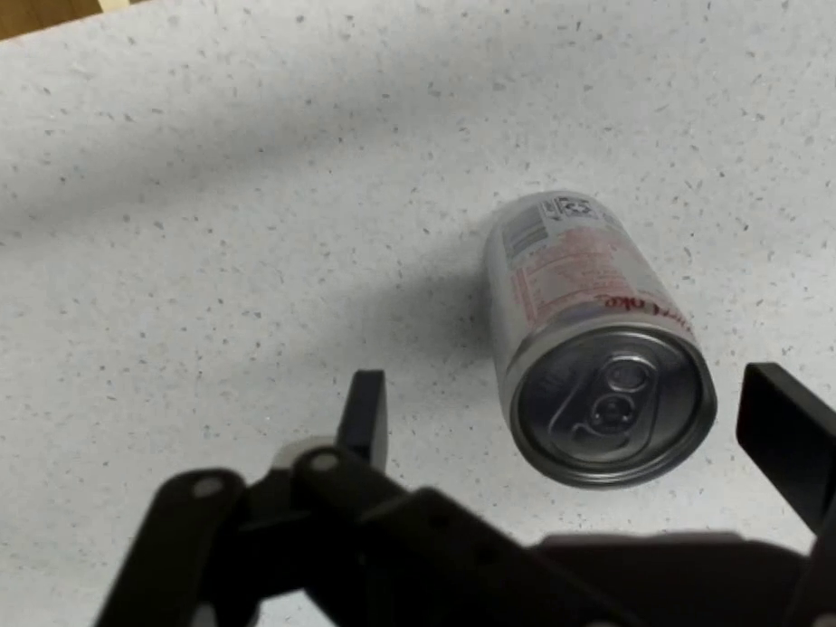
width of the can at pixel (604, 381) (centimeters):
5.1
